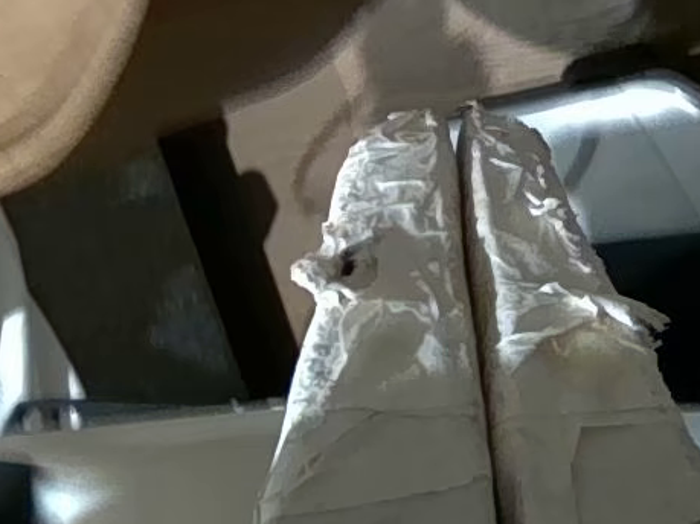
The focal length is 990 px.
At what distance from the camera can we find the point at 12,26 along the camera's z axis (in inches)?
13.95

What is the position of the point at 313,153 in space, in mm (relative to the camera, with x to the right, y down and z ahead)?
(-46, -119, 1069)

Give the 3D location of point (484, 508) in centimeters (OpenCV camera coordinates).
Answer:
(1.0, 1.9, 7.9)

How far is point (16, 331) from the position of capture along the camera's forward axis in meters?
0.922

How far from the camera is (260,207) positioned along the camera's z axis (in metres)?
1.136

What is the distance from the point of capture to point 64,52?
341 mm

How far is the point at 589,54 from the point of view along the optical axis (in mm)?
888

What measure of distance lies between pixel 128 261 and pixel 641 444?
3.222 feet

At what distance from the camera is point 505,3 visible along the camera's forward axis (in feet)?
3.004

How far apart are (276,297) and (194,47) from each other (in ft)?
2.693

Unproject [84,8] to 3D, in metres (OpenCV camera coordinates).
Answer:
(-0.091, -0.085, 0.325)

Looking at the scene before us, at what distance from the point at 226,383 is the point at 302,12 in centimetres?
77.2

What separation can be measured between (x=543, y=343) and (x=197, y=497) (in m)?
0.271

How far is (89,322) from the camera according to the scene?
3.242 feet

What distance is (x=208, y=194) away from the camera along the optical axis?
114.7 cm

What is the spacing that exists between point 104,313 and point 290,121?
0.938 feet

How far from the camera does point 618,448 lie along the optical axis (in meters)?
0.083
